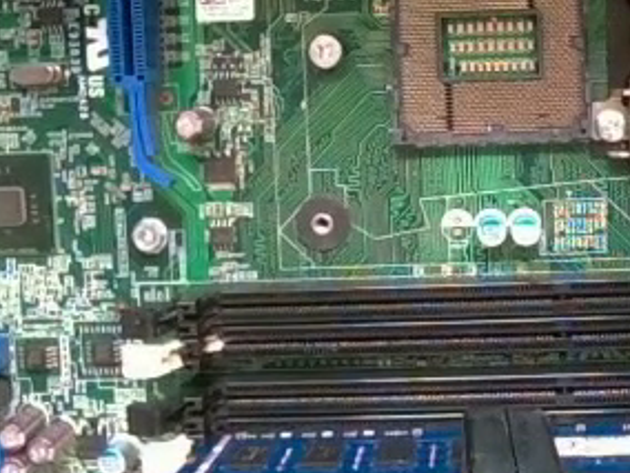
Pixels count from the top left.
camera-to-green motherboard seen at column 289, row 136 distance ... 196mm
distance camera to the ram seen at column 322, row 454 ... 187mm
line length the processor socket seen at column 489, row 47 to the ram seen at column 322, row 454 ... 93mm
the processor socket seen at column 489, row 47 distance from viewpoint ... 184mm
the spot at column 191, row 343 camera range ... 192mm
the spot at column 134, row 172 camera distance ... 203mm
